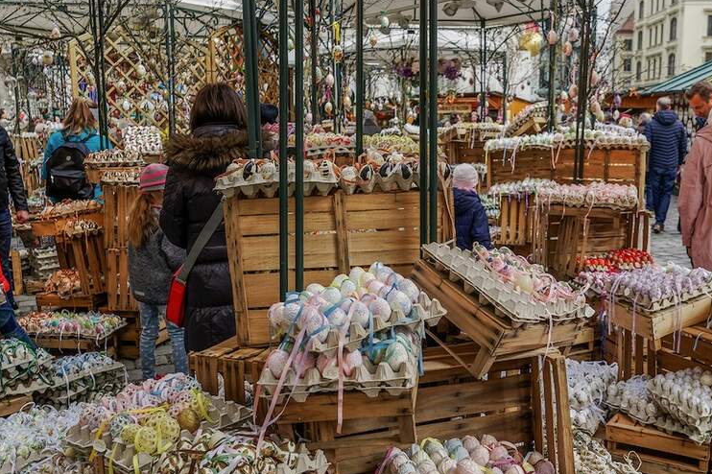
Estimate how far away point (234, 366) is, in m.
2.209
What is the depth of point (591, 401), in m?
3.492
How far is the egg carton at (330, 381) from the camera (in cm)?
167.2
